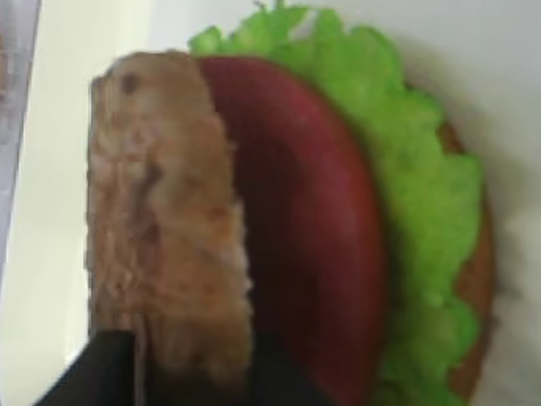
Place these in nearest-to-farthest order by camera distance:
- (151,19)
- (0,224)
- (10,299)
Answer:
(151,19) → (10,299) → (0,224)

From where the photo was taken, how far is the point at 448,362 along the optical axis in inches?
4.84

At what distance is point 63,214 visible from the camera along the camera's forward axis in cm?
25.5

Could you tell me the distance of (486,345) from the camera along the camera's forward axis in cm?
14.2

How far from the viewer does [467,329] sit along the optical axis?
12.2 cm

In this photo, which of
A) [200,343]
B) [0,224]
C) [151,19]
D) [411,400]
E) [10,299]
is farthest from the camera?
[0,224]

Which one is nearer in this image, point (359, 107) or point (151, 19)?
point (359, 107)

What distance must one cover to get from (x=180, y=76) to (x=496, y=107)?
0.192ft

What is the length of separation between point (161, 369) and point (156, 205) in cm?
2.3

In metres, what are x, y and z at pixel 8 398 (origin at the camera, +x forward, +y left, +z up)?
(0.264, 0.093, -0.069)

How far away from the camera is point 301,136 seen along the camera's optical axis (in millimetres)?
133

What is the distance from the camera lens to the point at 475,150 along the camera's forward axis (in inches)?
5.73

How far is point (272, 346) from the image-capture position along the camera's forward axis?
112 mm

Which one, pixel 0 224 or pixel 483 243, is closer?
pixel 483 243

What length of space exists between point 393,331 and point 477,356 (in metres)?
0.016

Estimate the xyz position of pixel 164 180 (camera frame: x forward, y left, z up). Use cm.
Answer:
(10.9, 1.5, 0.3)

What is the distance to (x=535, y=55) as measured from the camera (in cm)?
13.6

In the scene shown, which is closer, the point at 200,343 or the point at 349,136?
the point at 200,343

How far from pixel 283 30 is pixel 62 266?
0.148 meters

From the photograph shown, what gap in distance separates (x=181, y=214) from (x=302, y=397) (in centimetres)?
3.0

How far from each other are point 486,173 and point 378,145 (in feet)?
0.085

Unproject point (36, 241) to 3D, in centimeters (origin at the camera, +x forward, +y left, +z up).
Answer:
(25.5, 7.9, -1.3)

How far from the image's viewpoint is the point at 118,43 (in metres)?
0.234
